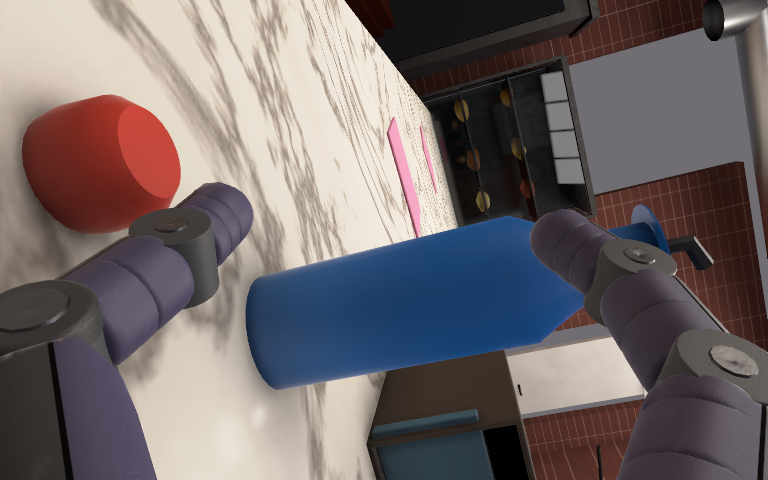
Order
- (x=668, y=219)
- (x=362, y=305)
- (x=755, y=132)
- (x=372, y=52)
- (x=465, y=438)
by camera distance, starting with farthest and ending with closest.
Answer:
(x=668, y=219) → (x=755, y=132) → (x=372, y=52) → (x=465, y=438) → (x=362, y=305)

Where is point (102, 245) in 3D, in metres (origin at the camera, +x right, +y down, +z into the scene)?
(-0.088, 0.002, 0.157)

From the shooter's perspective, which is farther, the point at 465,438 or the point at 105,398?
the point at 465,438

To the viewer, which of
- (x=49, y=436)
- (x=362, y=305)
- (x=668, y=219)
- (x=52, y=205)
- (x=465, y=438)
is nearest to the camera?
(x=49, y=436)

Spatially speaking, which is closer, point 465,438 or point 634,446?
point 634,446

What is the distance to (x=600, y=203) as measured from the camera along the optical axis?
420.4cm

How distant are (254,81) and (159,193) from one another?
194 mm

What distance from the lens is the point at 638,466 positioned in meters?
0.070

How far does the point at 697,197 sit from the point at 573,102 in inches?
62.00

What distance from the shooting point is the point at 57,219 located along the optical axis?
142mm

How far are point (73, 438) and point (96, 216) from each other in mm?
95

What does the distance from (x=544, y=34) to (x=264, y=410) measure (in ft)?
12.514

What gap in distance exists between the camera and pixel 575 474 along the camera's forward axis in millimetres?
4302

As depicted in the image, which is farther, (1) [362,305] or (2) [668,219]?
(2) [668,219]

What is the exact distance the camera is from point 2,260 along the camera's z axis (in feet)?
0.405

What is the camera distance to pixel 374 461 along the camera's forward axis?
1.219ft

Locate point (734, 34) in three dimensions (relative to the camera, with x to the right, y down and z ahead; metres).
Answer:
(2.113, -1.239, 3.021)

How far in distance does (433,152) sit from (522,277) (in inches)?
101.01

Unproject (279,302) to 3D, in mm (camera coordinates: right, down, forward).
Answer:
(-49, 29, 235)

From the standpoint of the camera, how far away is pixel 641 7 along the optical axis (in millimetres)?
3887

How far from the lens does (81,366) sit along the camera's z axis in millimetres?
74

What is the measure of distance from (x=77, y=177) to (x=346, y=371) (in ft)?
0.475

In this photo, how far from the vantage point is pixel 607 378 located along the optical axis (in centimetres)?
436.7
